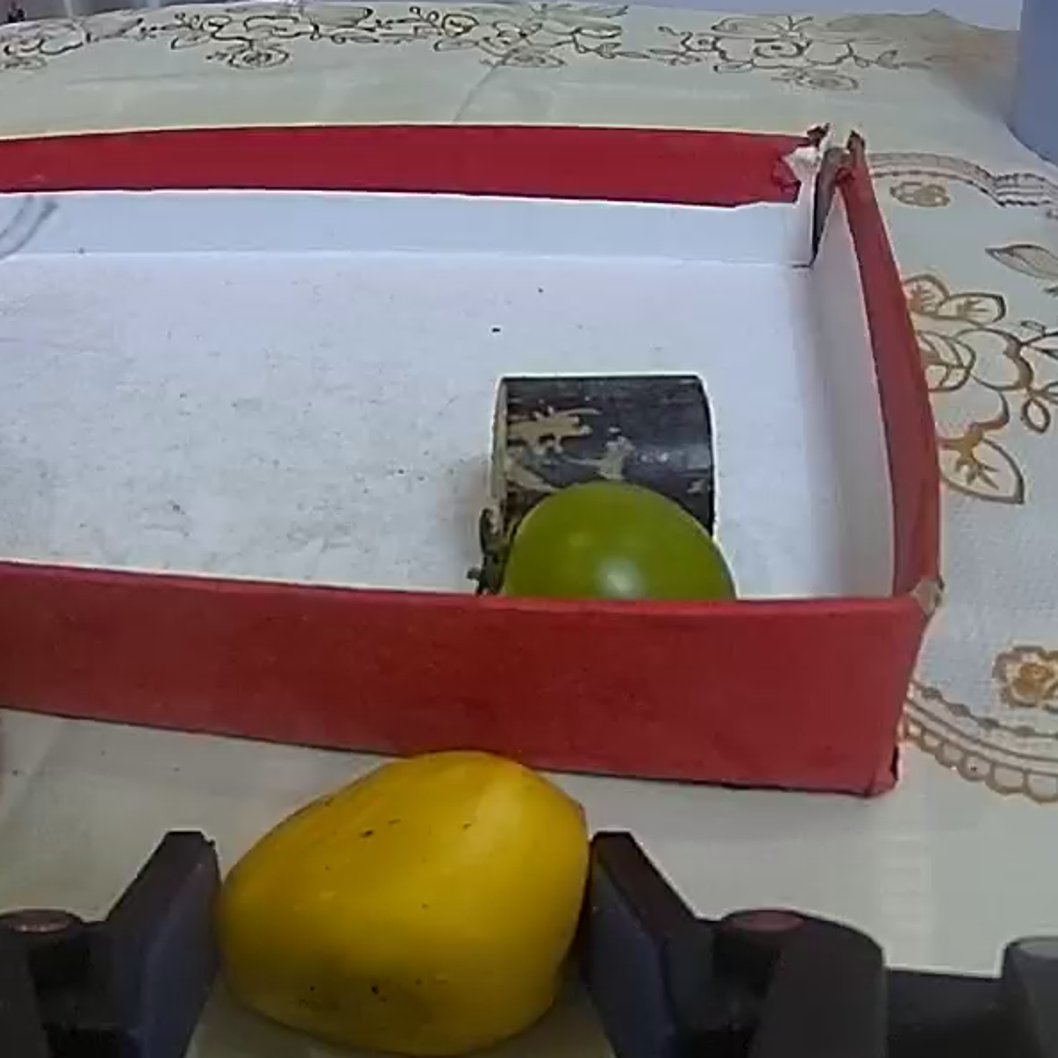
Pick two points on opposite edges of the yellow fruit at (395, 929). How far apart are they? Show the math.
Physical span ≈ 3.3 cm
Edges: (375, 1054), (424, 755)
Span in pixels = √((424 − 375)² + (1054 − 755)²) = 303 px
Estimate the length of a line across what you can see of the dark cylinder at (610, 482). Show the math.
Physical span ≈ 3.5 cm
Edges: (491, 484), (715, 481)
Span in pixels = √((715 − 491)² + (484 − 481)²) = 224 px
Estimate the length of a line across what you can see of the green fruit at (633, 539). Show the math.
Physical span ≈ 3.0 cm
Edges: (506, 536), (714, 541)
Span in pixels = √((714 − 506)² + (541 − 536)²) = 208 px
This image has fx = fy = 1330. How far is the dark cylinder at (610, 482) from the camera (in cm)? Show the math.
Depth = focal length × physical span ÷ span in pixels = 1330 × 3.5 ÷ 224 = 20.8 cm
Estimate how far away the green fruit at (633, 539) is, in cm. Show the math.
Depth = focal length × physical span ÷ span in pixels = 1330 × 3.0 ÷ 208 = 19.2 cm
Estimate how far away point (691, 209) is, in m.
0.33
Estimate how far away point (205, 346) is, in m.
0.31
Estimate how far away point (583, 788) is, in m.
0.19
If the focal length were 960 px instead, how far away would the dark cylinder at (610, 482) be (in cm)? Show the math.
Depth = focal length × physical span ÷ span in pixels = 960 × 3.5 ÷ 224 = 15.0 cm
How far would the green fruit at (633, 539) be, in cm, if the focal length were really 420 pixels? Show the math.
Depth = focal length × physical span ÷ span in pixels = 420 × 3.0 ÷ 208 = 6.1 cm
